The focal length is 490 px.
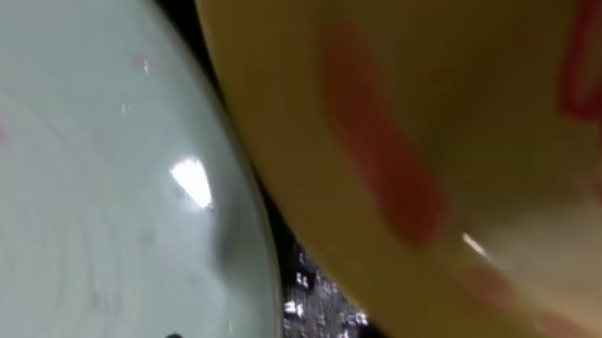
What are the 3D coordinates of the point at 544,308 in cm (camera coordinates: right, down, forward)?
(4.7, 2.7, 9.7)

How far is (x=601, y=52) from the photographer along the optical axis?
0.08 metres

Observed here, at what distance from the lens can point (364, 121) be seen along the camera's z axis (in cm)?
8.8

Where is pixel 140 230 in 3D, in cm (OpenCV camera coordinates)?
(-3.6, 1.4, 10.6)

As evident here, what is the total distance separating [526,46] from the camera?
0.08 m

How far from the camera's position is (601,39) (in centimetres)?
8.1

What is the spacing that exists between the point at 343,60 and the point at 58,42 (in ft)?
0.18

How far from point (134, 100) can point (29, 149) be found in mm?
30

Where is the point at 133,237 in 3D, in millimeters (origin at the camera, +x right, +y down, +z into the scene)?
(-38, 16, 107)

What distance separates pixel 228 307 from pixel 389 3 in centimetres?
7.0

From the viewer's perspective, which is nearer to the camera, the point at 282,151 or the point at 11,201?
the point at 282,151

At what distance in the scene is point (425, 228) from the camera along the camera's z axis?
0.306 feet

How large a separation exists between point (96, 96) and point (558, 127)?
86mm

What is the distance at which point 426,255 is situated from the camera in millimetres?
94

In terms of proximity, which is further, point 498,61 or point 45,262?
point 45,262

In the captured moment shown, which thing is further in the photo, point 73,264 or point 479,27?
point 73,264

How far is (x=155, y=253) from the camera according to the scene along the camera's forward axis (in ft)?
0.35

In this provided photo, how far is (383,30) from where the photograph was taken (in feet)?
0.28

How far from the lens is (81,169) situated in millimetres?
103
